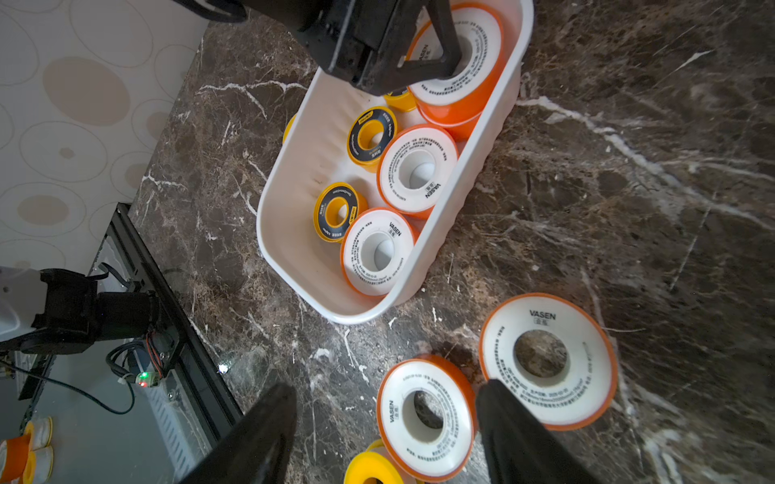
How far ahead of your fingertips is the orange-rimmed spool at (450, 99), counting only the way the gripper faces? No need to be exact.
15 centimetres along the approach axis.

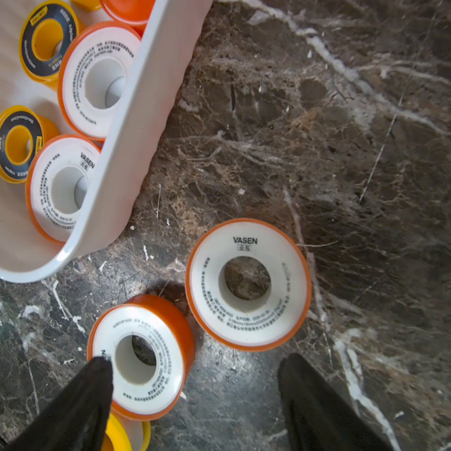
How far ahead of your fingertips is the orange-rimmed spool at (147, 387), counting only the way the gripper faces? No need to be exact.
4 centimetres along the approach axis.

